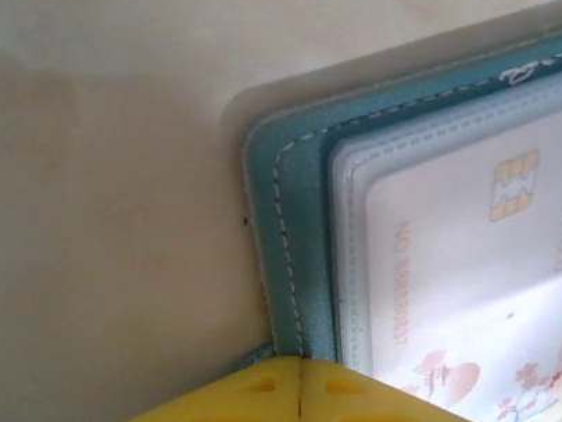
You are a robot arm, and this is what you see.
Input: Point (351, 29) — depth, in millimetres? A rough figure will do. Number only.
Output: 69
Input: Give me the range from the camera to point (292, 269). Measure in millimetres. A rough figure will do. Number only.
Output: 80
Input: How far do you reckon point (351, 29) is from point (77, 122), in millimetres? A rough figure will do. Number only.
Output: 36
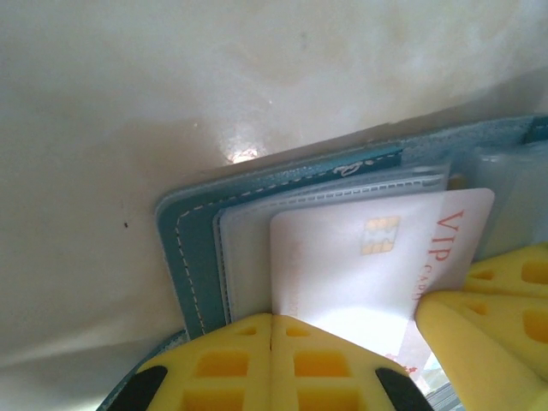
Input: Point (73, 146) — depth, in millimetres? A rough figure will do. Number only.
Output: 53
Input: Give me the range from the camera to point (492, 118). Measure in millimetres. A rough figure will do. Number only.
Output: 97
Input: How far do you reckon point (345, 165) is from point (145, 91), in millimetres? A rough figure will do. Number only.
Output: 44
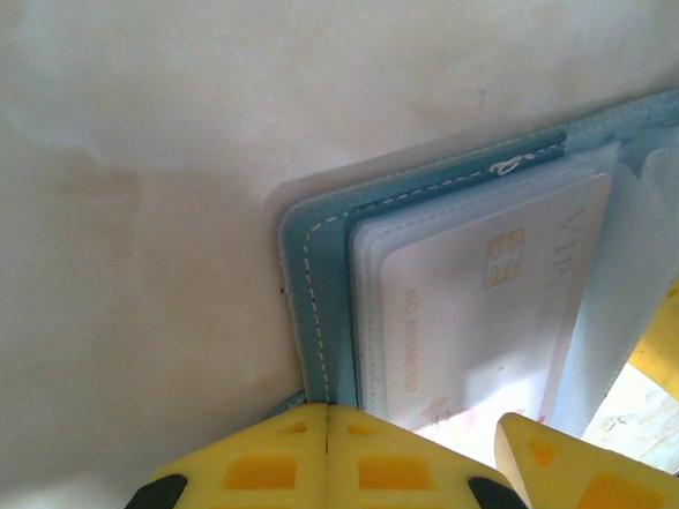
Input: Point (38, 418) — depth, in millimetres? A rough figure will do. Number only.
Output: 67
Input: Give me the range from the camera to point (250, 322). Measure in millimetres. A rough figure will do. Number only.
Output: 77
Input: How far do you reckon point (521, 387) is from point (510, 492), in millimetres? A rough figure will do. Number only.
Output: 59
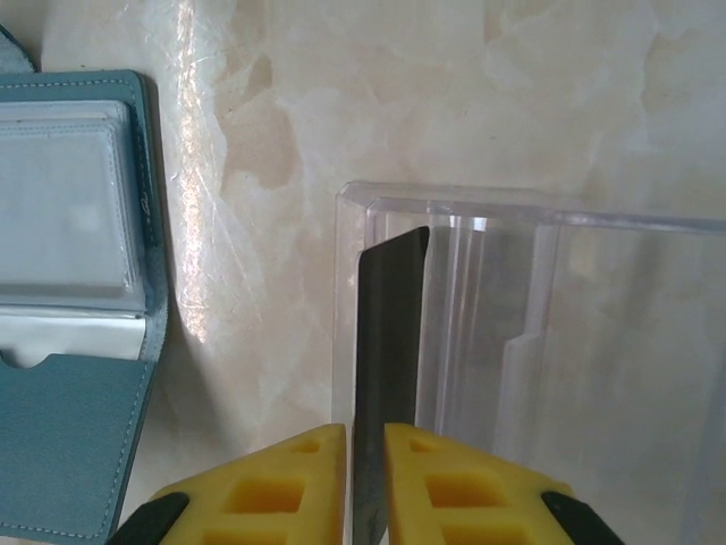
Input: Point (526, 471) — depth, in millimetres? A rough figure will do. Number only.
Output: 69
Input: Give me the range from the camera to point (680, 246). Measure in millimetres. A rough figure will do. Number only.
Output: 129
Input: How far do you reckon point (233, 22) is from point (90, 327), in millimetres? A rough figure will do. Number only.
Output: 116
